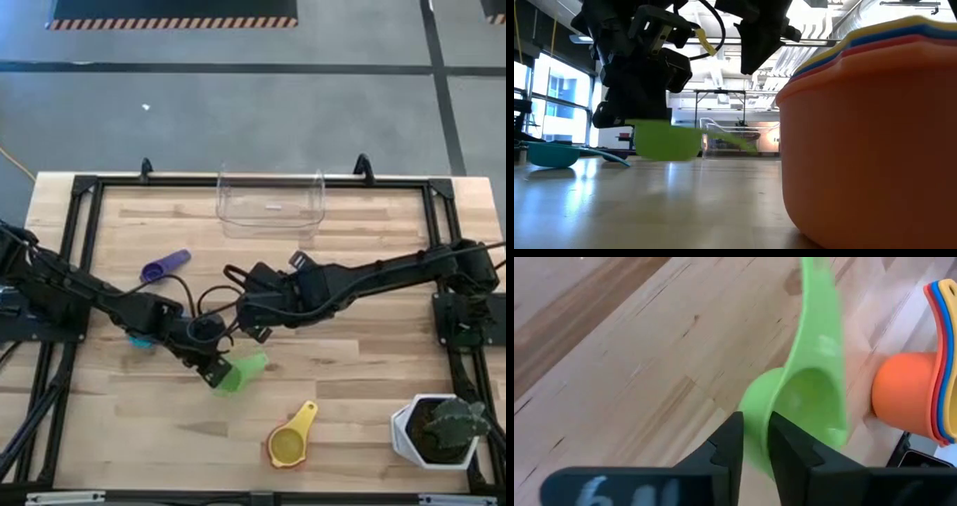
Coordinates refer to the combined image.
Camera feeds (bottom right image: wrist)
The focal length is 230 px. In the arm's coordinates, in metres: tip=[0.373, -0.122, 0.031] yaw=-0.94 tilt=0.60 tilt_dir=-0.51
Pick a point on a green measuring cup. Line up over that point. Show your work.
Green measuring cup: at (804, 406)
Where the gripper would land: (757, 422)
Offset right in the image ≈ 0.045 m
Offset up in the image ≈ 0.001 m
Image right, in the arm's axes = (cos(yaw), sin(yaw)) = (cos(-0.94), sin(-0.94)) = (0.590, -0.808)
Image up, in the arm's axes = (-sin(yaw), cos(yaw)) = (0.808, 0.590)
Move = offset right · image right + offset up · image up = 0.045 · (0.590, -0.808) + 0.001 · (0.808, 0.590) = (0.027, -0.036) m
Goal = tip + move = (0.373, -0.122) + (0.027, -0.036) = (0.400, -0.158) m
Length of the move = √(0.027² + (-0.036)²) = 0.045 m
Lined up before the move (within 0.02 m)? 0.045 ≥ 0.02, so no
